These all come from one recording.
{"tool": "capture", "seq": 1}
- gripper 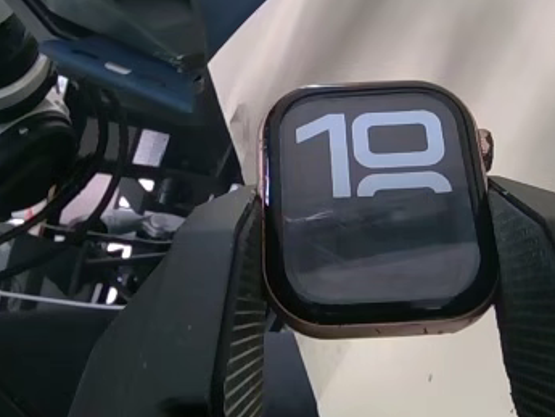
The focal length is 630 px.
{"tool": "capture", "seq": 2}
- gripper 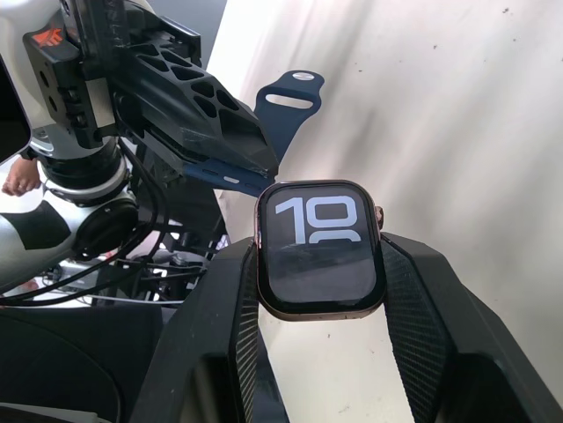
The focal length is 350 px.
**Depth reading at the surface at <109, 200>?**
12.4 in

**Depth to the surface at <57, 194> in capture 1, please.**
15.0 in

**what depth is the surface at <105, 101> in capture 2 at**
5.2 in

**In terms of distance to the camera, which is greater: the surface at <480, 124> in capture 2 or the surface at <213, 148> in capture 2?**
The surface at <480, 124> in capture 2

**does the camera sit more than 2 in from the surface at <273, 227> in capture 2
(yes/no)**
Yes

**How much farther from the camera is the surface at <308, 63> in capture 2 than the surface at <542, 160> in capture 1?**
4.9 in

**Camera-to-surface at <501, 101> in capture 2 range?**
5.0 in

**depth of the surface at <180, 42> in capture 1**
4.3 in

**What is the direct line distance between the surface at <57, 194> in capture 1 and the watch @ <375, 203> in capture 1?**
12.7 in

